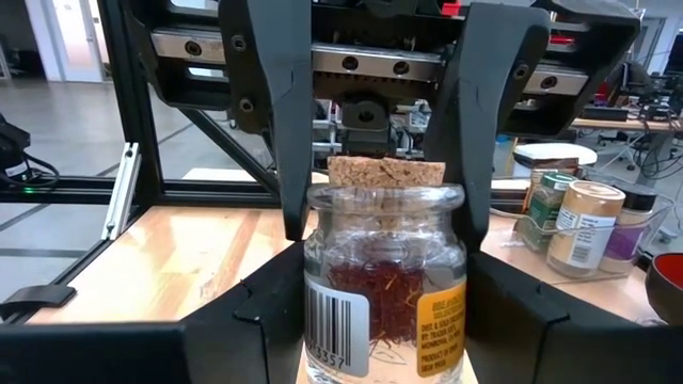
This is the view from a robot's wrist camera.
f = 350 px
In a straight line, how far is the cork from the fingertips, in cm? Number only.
3.7
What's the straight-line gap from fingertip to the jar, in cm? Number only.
3.7
